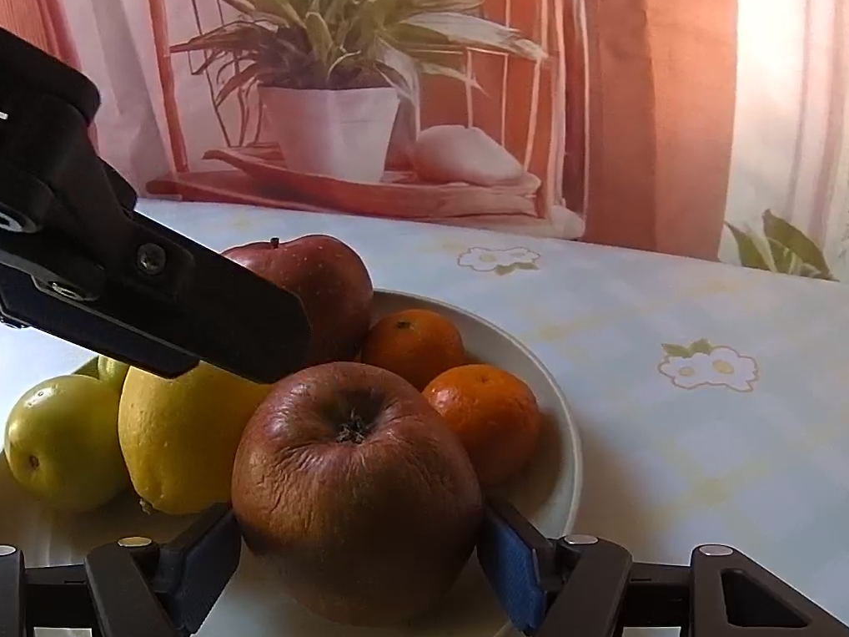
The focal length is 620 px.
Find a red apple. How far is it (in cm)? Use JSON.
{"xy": [329, 283], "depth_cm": 21.8}
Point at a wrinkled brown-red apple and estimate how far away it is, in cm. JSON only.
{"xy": [359, 492], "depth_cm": 11.6}
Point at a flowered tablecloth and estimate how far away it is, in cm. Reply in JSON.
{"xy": [763, 451], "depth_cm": 19.4}
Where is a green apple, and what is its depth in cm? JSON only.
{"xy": [62, 442], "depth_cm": 18.7}
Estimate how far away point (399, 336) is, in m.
0.223
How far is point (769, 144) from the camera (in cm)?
35.5
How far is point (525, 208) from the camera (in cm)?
47.5
